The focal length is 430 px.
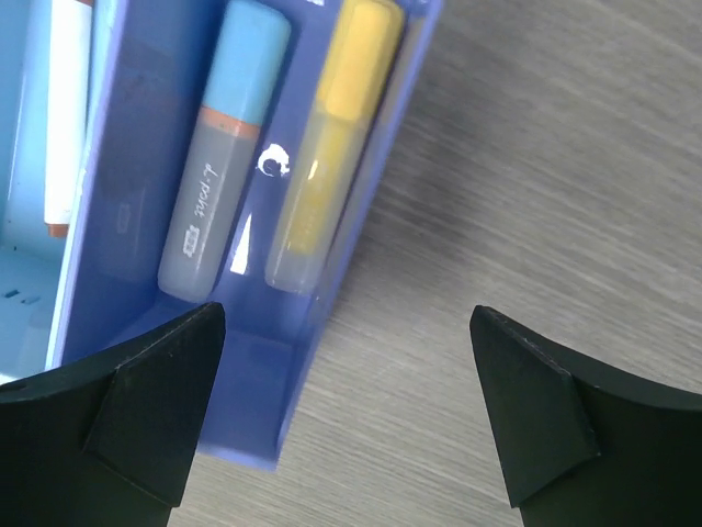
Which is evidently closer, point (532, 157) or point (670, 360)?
point (532, 157)

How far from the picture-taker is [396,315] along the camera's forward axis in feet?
0.66

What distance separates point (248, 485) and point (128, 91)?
199 mm

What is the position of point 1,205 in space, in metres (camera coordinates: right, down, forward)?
(-0.153, -0.025, 0.185)

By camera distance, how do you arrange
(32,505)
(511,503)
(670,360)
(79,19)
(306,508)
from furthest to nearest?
(306,508), (670,360), (79,19), (511,503), (32,505)

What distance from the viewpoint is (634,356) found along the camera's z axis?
0.662 ft

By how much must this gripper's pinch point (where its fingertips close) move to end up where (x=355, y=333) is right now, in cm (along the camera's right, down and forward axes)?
(0.4, 1.5, 5.4)

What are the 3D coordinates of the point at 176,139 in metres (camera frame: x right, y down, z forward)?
(-0.067, -0.046, 0.161)

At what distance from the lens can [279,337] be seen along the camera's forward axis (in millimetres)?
200

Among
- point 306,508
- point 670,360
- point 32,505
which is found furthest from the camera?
point 306,508

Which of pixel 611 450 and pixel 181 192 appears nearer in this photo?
pixel 611 450

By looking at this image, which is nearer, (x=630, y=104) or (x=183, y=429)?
(x=183, y=429)

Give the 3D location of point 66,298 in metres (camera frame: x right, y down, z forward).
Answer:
(-0.083, 0.010, 0.124)

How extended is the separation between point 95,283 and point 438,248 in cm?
13.3

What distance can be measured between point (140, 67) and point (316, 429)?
0.574ft

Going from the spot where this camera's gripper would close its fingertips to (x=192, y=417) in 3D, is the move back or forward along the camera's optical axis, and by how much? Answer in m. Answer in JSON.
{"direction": "back", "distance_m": 0.026}

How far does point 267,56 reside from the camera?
0.514 feet

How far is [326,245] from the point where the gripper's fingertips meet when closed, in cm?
3.2

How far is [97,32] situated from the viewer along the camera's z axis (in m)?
0.17

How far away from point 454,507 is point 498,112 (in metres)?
0.20

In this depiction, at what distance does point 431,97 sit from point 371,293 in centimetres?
8.8

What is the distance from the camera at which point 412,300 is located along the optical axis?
0.20 meters

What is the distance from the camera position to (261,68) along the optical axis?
0.16m

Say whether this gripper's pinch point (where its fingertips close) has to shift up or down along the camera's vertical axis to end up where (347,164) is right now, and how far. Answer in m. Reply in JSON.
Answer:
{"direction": "up", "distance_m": 0.055}

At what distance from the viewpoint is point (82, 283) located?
0.13 meters

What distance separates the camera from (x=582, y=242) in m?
0.19

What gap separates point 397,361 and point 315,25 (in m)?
0.15
